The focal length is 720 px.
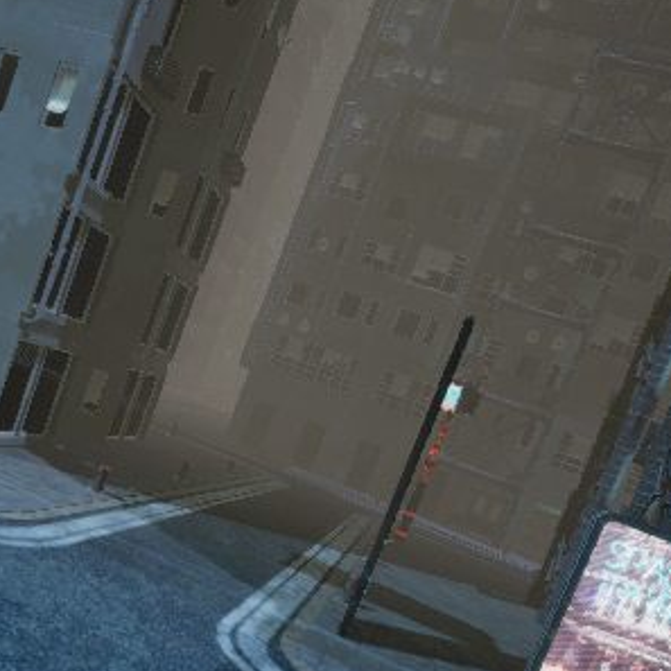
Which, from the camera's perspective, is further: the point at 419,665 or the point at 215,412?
the point at 215,412

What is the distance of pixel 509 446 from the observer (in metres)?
37.1

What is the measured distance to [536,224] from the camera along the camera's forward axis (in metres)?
37.4

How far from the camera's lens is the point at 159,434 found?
94.3 feet

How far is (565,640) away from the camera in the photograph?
16.2 metres

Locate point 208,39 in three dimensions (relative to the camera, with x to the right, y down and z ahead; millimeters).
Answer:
(-3728, -8112, 21551)

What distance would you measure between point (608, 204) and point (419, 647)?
99.3 ft

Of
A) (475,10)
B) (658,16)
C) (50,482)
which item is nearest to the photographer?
(50,482)

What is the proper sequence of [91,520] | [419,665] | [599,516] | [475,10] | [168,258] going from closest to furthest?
[599,516] < [419,665] < [91,520] < [168,258] < [475,10]

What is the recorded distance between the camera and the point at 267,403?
38.9m

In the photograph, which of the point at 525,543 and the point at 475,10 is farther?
the point at 475,10

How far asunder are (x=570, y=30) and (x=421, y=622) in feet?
112

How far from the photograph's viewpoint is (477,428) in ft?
123

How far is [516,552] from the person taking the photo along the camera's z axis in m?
36.3

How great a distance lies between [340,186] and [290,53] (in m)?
32.8

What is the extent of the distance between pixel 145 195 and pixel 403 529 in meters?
13.0

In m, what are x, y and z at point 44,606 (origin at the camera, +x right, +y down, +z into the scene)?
(-3.48, 3.24, 7.85)

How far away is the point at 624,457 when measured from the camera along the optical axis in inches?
784

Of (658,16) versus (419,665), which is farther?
(658,16)

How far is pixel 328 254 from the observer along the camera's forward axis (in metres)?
39.7

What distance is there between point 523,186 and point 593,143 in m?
3.28

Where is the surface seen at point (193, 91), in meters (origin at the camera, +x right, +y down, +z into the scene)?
(-4.20, -6.78, 21.54)

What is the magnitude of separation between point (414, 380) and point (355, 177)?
433 inches
